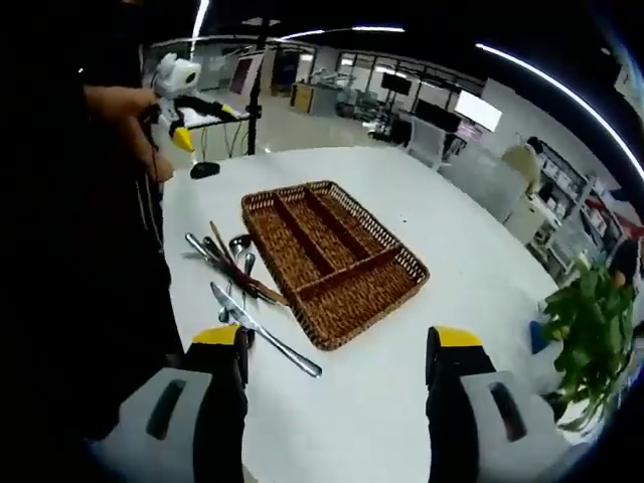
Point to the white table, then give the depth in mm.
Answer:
(463, 272), 490 mm

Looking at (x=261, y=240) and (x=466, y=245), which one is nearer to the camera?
(x=261, y=240)

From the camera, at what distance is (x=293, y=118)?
13.861ft

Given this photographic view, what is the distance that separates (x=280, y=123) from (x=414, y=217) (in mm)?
4033

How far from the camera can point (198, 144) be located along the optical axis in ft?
8.300

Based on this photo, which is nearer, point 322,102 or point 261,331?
point 261,331

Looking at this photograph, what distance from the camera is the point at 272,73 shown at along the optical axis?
476.2 centimetres

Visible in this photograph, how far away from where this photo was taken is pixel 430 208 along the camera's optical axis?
690 millimetres

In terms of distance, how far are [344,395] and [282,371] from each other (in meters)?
0.097

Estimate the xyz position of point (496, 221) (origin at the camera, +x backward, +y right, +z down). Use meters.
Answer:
(-0.802, 0.783, -0.064)

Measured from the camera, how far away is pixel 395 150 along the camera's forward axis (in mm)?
1120

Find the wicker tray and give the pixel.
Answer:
(327, 257)

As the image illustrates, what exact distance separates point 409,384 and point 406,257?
0.847 feet

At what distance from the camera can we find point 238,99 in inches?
24.09

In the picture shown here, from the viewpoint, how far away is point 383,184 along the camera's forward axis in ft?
2.413

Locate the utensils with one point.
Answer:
(246, 318)

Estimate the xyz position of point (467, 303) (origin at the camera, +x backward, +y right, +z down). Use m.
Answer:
(-0.413, 0.316, 0.162)

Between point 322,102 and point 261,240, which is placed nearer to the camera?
point 261,240

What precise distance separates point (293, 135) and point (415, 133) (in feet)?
6.927

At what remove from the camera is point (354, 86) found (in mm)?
5496
